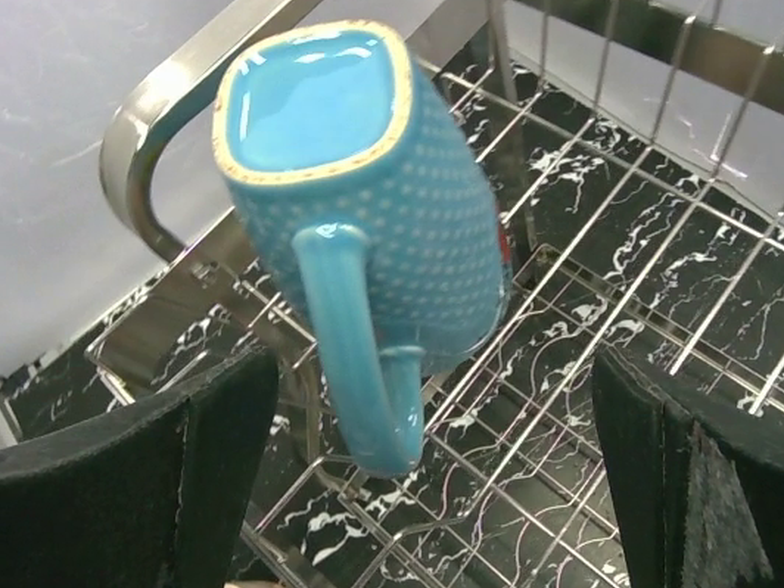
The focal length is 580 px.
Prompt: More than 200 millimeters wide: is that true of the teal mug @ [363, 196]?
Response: No.

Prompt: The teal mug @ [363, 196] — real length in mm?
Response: 115

